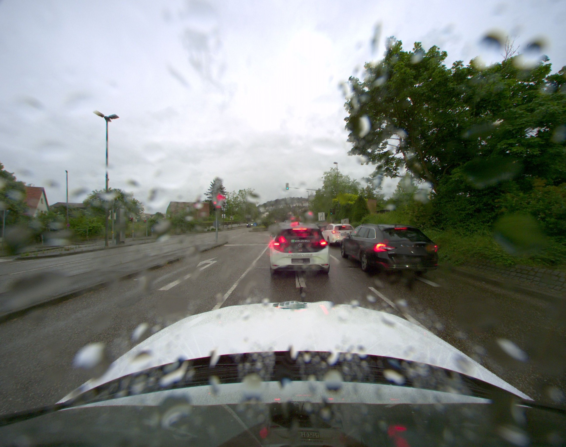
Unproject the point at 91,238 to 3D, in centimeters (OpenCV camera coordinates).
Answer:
(-2960, 240, 3210)

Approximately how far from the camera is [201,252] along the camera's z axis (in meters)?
11.2

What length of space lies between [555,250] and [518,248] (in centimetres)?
74

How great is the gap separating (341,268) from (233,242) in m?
12.6

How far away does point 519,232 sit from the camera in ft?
21.5

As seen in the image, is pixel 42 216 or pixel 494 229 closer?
pixel 494 229

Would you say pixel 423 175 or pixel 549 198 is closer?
pixel 549 198

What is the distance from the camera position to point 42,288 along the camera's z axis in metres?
4.76

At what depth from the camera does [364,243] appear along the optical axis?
20.9 ft

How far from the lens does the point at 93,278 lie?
558 centimetres

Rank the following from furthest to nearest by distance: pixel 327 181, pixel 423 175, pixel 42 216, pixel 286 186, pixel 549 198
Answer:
pixel 327 181
pixel 42 216
pixel 286 186
pixel 423 175
pixel 549 198

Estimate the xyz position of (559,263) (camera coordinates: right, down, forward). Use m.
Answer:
(6.78, 1.02, 5.27)

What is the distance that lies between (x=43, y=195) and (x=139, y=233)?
2771cm

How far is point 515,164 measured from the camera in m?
8.15

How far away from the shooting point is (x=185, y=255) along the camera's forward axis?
9.67 m

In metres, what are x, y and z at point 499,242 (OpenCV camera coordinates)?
(6.49, 0.61, 6.48)

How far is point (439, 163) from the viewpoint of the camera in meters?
10.2

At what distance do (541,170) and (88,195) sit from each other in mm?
91774

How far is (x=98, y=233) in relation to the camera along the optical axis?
108 feet

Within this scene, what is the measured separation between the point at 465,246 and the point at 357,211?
18.8 meters

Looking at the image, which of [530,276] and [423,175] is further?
[423,175]

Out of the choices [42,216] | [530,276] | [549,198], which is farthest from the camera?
[42,216]

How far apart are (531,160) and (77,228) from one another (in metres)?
47.2
